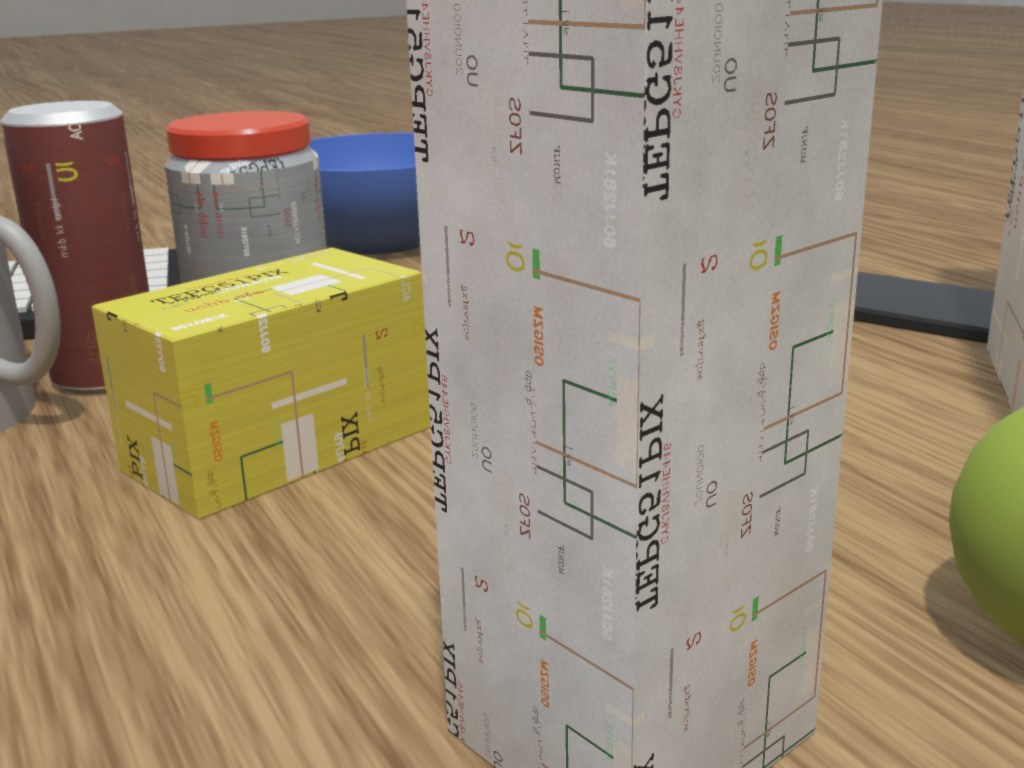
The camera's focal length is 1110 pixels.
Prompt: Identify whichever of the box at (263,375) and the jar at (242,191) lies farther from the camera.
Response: the jar

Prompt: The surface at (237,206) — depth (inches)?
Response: 21.7 inches

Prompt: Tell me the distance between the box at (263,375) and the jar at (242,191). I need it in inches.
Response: 6.4 inches

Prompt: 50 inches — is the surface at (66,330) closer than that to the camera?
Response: yes

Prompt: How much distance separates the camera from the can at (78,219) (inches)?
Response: 19.9 inches

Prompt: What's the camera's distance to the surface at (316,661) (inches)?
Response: 13.1 inches

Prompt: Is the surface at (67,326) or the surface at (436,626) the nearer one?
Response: the surface at (436,626)

